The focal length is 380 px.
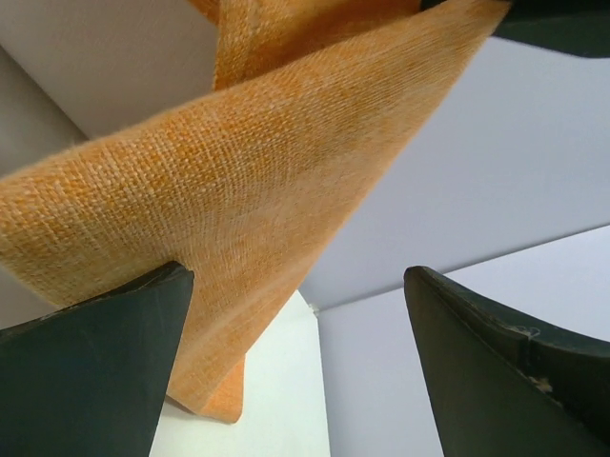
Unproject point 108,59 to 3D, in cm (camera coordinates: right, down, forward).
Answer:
(-11.9, -10.2, 22.8)

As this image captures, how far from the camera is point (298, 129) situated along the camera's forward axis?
0.113 meters

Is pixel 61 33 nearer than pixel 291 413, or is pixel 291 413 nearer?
pixel 61 33

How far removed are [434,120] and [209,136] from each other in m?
0.536

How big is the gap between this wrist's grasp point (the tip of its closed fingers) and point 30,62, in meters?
0.224

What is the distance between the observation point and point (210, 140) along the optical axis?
98 millimetres

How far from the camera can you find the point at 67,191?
0.084 metres

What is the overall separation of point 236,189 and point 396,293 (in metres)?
0.738

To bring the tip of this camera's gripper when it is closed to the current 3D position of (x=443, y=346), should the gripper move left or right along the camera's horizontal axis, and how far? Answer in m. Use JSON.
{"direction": "right", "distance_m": 0.044}

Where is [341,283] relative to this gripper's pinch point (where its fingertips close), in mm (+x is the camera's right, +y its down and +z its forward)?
(85, 103, 640)

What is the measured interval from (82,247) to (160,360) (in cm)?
4.9

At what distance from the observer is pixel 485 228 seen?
2.332 ft

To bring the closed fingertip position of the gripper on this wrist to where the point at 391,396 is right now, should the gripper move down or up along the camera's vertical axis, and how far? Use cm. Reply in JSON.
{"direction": "down", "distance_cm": 28.1}

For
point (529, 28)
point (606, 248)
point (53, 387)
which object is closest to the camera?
point (53, 387)

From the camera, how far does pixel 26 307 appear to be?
0.205 meters

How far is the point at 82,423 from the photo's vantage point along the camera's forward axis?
0.258 feet

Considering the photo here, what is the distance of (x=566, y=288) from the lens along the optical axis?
0.660 metres

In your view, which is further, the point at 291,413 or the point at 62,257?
the point at 291,413

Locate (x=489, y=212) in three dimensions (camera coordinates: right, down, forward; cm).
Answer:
(34.4, -2.4, 68.5)

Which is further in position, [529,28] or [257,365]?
[257,365]

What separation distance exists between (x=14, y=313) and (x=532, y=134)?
0.677m

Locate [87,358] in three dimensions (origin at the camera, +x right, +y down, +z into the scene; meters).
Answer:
(-0.046, 0.029, 0.080)

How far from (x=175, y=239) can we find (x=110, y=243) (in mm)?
21

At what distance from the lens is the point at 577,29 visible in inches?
5.33

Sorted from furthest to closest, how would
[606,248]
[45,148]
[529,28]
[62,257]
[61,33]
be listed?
[606,248] > [45,148] > [61,33] > [529,28] > [62,257]

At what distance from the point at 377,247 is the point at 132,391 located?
656mm

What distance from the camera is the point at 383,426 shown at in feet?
2.040
